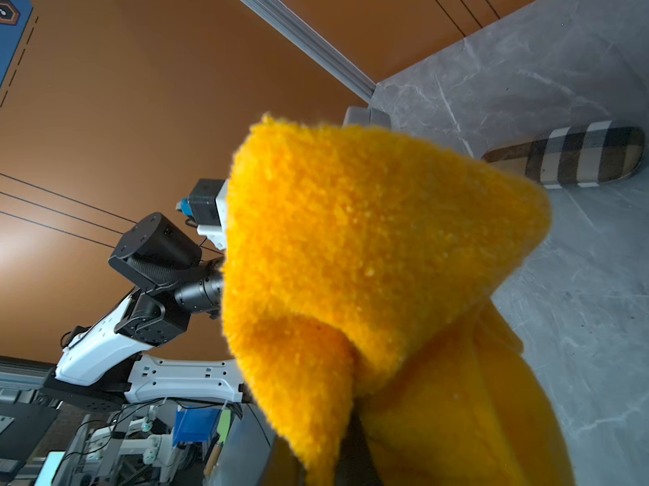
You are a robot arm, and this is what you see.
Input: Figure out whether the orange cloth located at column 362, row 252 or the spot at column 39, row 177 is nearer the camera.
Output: the orange cloth located at column 362, row 252
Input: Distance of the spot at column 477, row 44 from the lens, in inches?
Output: 20.8in
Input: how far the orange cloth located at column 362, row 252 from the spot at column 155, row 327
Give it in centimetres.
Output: 37.3cm
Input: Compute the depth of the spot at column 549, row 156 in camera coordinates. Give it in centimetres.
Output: 31.2cm
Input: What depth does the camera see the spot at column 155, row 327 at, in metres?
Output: 0.344m
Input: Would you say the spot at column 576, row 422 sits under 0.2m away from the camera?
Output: no
